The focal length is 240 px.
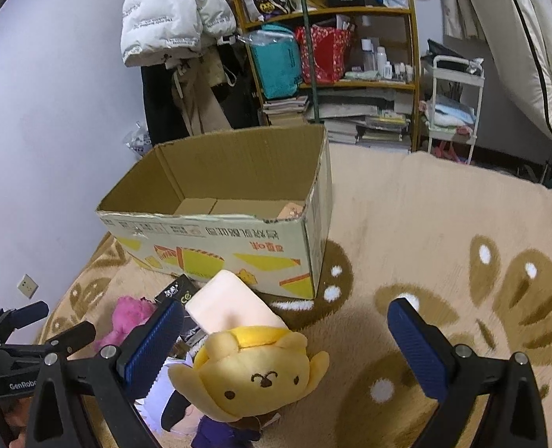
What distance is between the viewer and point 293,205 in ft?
1.02

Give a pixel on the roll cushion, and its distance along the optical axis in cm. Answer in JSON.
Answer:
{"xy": [232, 303], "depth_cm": 18.2}

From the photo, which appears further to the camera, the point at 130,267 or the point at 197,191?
the point at 197,191

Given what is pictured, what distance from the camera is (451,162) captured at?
348 mm

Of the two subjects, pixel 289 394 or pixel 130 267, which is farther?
pixel 130 267

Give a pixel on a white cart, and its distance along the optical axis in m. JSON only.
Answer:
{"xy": [456, 103], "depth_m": 0.686}

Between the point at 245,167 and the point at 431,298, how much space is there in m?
0.27

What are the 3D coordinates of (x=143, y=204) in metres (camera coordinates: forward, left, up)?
(0.302, 0.185, 0.028)

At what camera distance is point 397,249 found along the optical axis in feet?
0.81

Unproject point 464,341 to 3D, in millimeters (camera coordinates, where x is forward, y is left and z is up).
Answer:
(153, -173, -108)

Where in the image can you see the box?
(232, 213)

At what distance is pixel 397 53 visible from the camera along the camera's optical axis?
0.80 m

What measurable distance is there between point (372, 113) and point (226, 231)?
98.3cm

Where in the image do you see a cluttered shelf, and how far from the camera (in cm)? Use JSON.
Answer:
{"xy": [334, 68], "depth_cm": 80.2}

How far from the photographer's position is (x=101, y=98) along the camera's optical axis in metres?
0.82

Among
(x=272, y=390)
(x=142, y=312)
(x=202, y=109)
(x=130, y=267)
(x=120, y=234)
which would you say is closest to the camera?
(x=272, y=390)

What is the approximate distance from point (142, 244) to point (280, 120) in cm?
94.5

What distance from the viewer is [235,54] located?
987 millimetres

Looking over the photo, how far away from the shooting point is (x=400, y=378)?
6.03 inches

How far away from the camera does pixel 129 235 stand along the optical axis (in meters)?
0.23

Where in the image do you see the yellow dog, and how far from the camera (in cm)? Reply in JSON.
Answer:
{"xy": [259, 374], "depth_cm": 12.7}

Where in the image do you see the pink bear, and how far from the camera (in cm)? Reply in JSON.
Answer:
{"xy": [126, 319], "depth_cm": 19.4}
